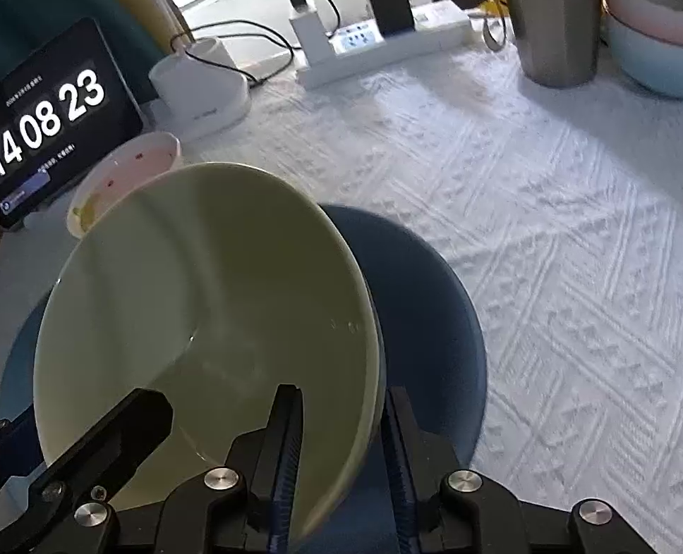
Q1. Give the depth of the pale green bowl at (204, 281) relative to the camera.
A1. roughly 15.9 cm

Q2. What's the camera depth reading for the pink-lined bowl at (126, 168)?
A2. roughly 36.3 cm

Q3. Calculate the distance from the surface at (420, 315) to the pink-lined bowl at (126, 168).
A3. roughly 32.9 cm

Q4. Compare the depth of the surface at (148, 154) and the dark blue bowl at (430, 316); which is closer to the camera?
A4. the dark blue bowl at (430, 316)

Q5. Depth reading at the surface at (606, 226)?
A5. roughly 23.2 cm

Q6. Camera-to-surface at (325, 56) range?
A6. roughly 38.9 cm

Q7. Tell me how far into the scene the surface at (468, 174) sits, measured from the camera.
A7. roughly 28.9 cm

